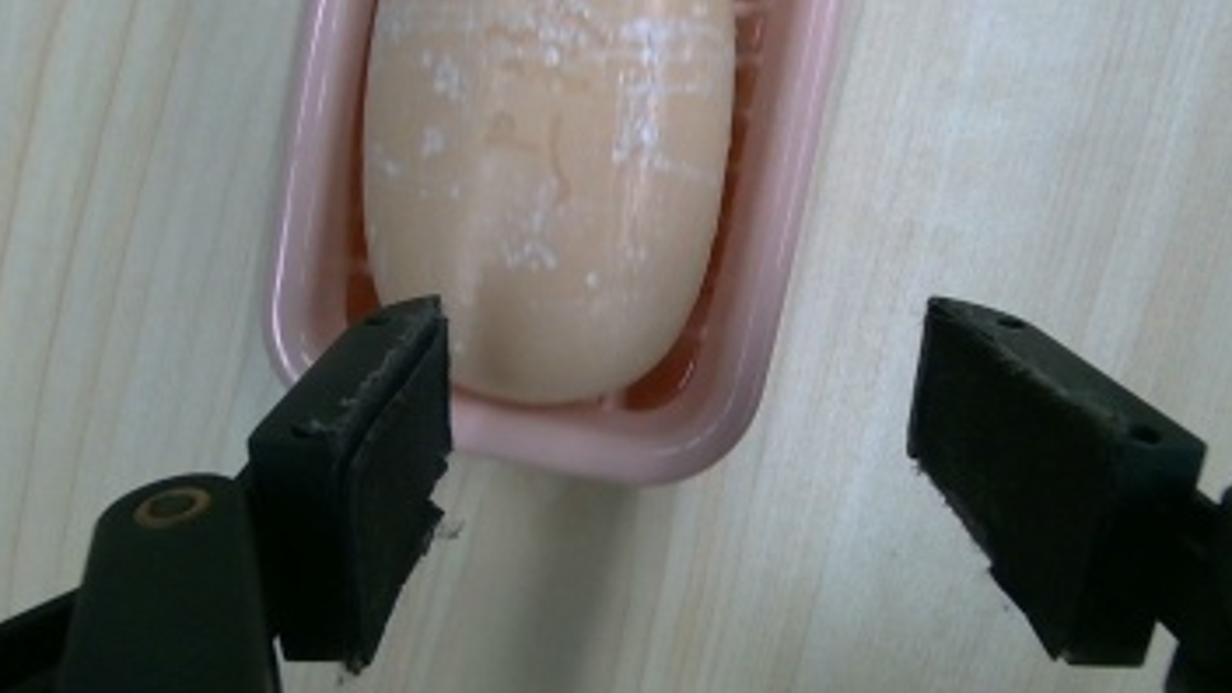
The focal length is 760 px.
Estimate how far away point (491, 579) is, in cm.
16.0
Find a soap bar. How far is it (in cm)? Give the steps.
Location: (551, 85)
Edges: (365, 141), (726, 141)
Size in the image = 726 - 365 = 361 px
Real size ≈ 5.5 cm
Distance from the camera = focal length × real size / size in the image = 760 × 5.5 / 361 = 11.6 cm
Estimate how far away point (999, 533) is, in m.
0.081
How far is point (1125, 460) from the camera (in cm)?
6.5
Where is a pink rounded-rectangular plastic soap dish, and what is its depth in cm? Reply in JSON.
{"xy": [645, 435], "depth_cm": 12.8}
